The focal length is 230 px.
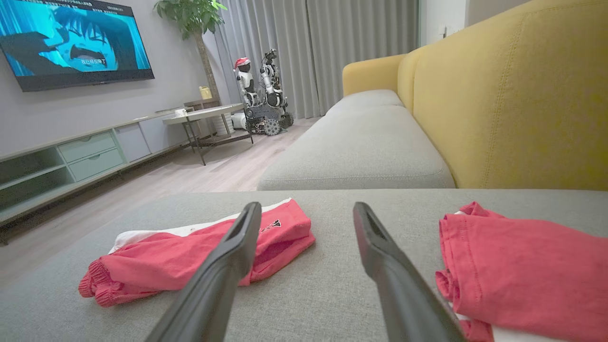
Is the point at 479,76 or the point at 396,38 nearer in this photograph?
the point at 479,76

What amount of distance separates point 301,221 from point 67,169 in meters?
2.180

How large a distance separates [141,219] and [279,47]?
143.44 inches

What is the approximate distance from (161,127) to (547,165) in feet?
9.054

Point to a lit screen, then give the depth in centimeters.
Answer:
(76, 43), 185.1 centimeters

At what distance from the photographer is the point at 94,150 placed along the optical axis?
5.906 feet

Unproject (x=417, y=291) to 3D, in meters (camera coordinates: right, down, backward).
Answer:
(0.031, 0.028, -0.064)

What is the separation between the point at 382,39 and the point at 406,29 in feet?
1.030

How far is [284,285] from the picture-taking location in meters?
0.268

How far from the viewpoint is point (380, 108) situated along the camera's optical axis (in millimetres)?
1372

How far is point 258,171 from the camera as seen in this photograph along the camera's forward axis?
1.793 m

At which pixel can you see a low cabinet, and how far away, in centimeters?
[71,156], 166.2 centimeters

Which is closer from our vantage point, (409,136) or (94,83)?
(409,136)

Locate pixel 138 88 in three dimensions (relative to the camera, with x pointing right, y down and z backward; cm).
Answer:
(-173.5, -106.3, -240.5)

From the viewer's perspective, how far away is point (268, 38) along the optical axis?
3428 mm

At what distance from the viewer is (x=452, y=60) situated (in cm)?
67.3

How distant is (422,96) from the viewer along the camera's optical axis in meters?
1.084

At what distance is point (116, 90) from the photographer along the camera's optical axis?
2.200m

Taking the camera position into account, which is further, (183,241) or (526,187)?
(526,187)
